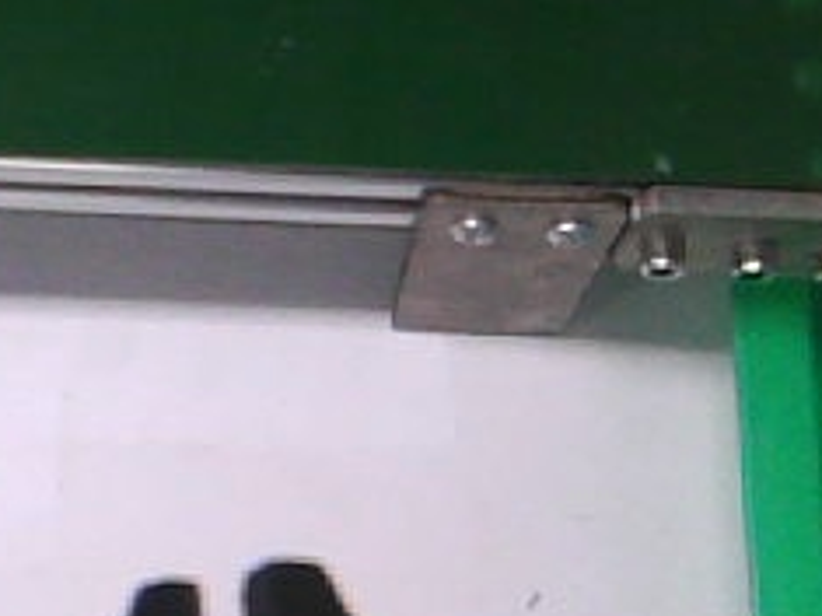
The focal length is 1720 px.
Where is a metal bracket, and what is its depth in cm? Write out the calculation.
Position in the image: (505, 260)
Edges: (407, 262), (603, 262)
Size in the image = 603 − 407 = 196 px
Physical size ≈ 3.4 cm
Distance from the camera = focal length × physical size ÷ size in the image = 1720 × 3.4 ÷ 196 = 29.8 cm
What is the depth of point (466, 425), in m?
0.34
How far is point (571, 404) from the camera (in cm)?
33.8
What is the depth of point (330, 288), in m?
0.34
